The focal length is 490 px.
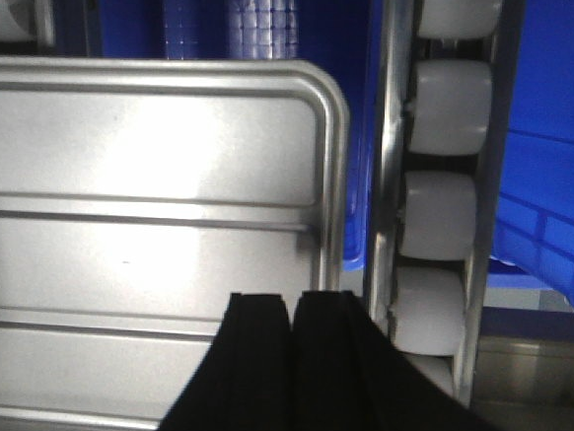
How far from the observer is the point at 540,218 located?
1.451ft

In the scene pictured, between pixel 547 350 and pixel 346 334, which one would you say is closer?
pixel 346 334

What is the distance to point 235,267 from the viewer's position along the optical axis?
153 mm

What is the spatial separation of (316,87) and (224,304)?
0.074 m

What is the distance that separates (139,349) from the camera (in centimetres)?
16.4

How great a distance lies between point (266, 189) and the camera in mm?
144

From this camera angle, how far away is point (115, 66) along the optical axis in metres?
0.134

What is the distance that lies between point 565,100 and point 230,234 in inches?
14.47

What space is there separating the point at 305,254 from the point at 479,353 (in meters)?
0.099

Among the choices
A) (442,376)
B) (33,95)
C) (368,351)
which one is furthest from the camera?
(442,376)

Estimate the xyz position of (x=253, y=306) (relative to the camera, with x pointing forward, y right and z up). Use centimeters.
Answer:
(10.5, -0.7, -1.9)

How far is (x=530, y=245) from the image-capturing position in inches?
18.19

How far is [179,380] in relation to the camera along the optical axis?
16.7 centimetres

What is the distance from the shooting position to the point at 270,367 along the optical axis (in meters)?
0.085

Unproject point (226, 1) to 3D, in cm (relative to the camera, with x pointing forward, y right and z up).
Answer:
(66.7, -8.4, 29.8)

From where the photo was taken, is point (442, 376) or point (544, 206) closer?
point (442, 376)

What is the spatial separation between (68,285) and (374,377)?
117 mm

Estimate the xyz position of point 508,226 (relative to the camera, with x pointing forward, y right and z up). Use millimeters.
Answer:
(498, 225, -11)

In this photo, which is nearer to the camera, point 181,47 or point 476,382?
point 476,382

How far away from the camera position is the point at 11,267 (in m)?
0.159

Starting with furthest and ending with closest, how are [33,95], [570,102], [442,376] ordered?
[570,102] → [442,376] → [33,95]

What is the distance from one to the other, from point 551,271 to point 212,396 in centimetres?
42.9

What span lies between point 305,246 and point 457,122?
0.195 feet
